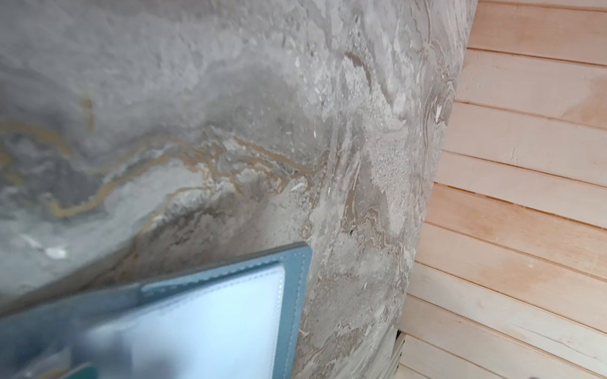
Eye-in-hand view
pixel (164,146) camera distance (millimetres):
100
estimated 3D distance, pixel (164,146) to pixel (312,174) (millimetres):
80
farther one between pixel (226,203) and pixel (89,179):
pixel (226,203)
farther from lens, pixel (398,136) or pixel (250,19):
pixel (398,136)
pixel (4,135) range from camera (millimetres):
74
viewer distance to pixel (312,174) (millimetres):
167
